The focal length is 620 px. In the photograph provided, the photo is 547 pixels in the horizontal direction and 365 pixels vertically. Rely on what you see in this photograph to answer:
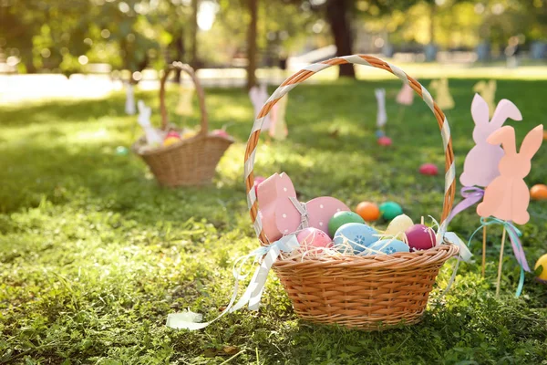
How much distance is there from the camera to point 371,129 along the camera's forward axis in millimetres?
8602

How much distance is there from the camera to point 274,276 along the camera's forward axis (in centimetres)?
307

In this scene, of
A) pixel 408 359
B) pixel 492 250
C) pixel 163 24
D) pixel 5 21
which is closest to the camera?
pixel 408 359

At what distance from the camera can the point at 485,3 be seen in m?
29.5

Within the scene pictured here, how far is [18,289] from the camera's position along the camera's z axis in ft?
9.97

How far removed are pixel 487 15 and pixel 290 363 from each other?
43.9 metres

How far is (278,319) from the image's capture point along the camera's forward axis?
2.69 meters

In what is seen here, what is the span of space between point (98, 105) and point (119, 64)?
295cm

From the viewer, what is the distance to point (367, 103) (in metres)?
11.9

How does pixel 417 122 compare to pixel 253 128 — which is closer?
pixel 253 128

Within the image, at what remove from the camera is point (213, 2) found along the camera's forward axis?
63.2 ft

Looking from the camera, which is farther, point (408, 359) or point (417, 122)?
point (417, 122)

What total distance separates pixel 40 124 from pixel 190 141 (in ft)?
19.0

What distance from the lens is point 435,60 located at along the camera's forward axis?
44781mm

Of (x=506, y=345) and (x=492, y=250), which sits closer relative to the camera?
(x=506, y=345)

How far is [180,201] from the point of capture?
463cm

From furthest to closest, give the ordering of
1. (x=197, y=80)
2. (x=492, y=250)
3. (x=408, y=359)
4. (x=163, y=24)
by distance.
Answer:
(x=163, y=24)
(x=197, y=80)
(x=492, y=250)
(x=408, y=359)

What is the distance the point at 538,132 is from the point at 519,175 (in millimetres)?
206

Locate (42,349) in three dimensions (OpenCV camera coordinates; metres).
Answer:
(-0.92, 0.66, 2.47)

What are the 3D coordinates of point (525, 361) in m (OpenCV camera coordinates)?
(0.93, 0.66, 2.30)

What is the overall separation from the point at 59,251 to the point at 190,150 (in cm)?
155

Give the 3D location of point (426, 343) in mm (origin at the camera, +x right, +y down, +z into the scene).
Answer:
(591, 623, 2412)

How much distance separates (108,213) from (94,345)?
6.32 feet
